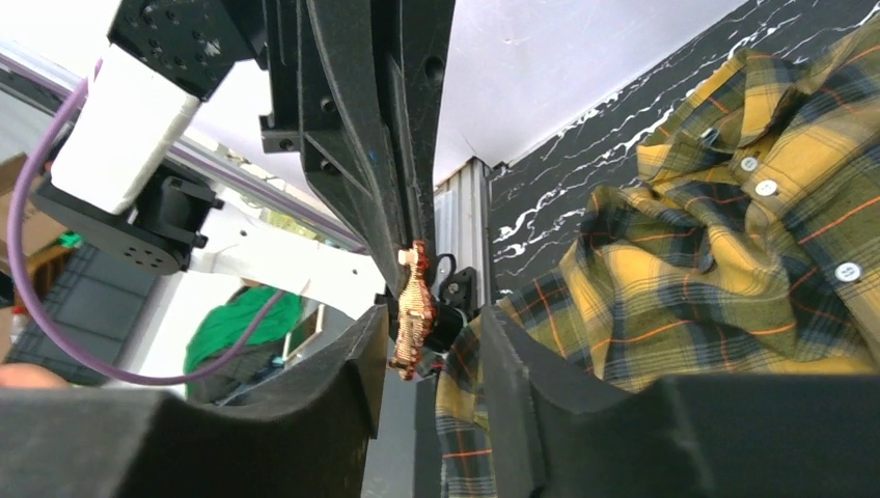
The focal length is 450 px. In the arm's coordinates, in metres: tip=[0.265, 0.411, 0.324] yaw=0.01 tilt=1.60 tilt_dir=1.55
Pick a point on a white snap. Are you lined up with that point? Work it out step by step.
White snap: at (848, 272)
Going straight down, the gripper lands at: (416, 306)
Error right in the image ≈ 0.123 m
Error up in the image ≈ 0.093 m
Image right, in the arm's axes = (cos(yaw), sin(yaw)) = (cos(0.01), sin(0.01)) = (1.000, 0.010)
Image up, in the arm's axes = (-sin(yaw), cos(yaw)) = (-0.010, 1.000)
Move = error right × image right + error up × image up = 0.123 × (1.000, 0.010) + 0.093 × (-0.010, 1.000) = (0.122, 0.094) m
New position = tip + move = (0.265, 0.411) + (0.122, 0.094) = (0.387, 0.505) m
Length of the move = √(0.122² + 0.094²) = 0.154 m
Lined up (within 0.02 m)? 0.154 ≥ 0.02, so no
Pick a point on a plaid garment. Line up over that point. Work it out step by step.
Plaid garment: at (697, 284)
Going straight down, the gripper lands at: (416, 306)
Error right in the image ≈ 0.044 m
Error up in the image ≈ 0.117 m
Image right, in the arm's axes = (cos(yaw), sin(yaw)) = (cos(0.01), sin(0.01)) = (1.000, 0.010)
Image up, in the arm's axes = (-sin(yaw), cos(yaw)) = (-0.010, 1.000)
Move = error right × image right + error up × image up = 0.044 × (1.000, 0.010) + 0.117 × (-0.010, 1.000) = (0.043, 0.117) m
New position = tip + move = (0.265, 0.411) + (0.043, 0.117) = (0.308, 0.528) m
Length of the move = √(0.043² + 0.117²) = 0.125 m
Lined up to begin with (within 0.02 m)? 0.125 ≥ 0.02, so no
